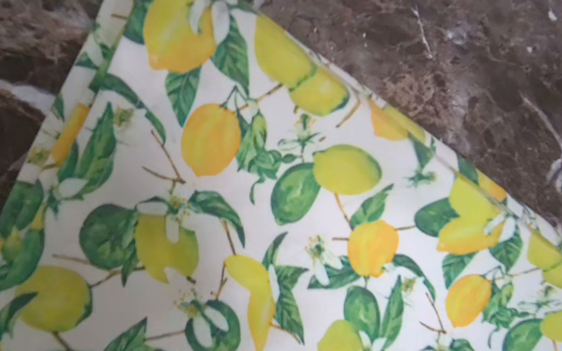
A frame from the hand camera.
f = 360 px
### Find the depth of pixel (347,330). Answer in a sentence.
Relative to the camera, pixel (347,330) sits at a depth of 14.8 centimeters.

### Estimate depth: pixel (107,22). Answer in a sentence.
In camera coordinates, pixel (107,22) has a depth of 11.9 centimeters.

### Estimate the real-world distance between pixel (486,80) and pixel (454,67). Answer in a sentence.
Measured in 3D, the distance from pixel (486,80) to pixel (454,67) is 2.4 centimeters.

